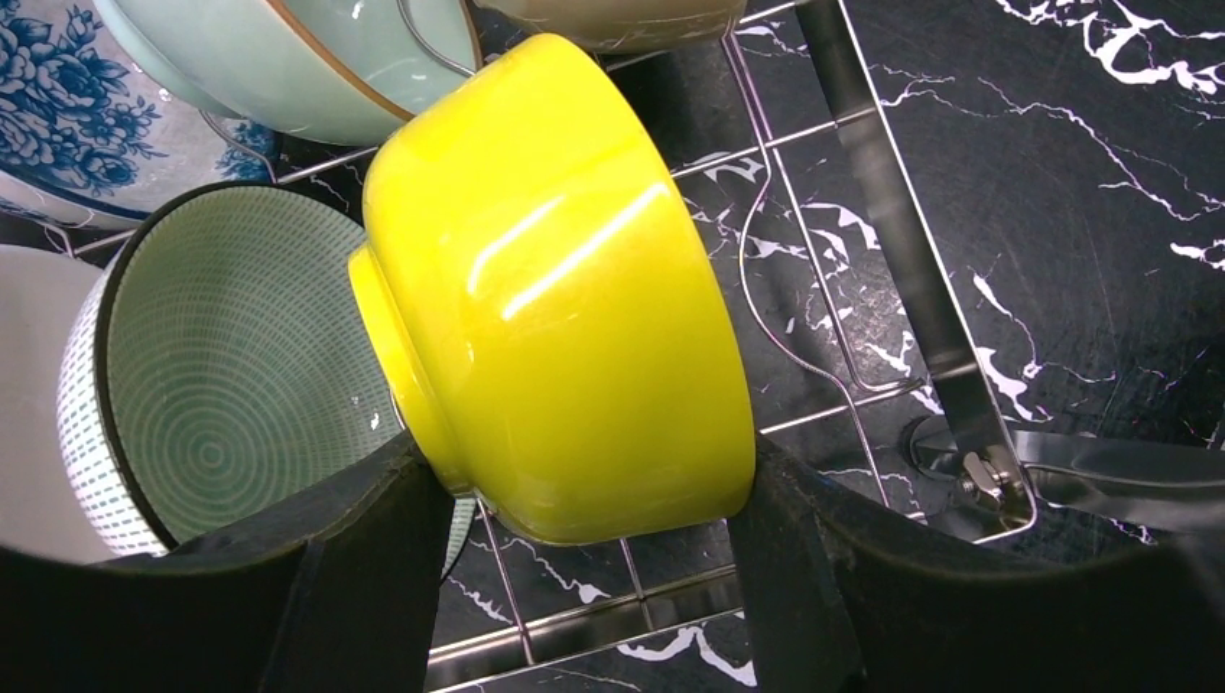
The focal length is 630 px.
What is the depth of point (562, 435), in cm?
9.8
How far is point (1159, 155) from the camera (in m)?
0.224
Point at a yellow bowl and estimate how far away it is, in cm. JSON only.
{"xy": [533, 277], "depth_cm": 9.3}
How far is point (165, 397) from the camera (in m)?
0.146
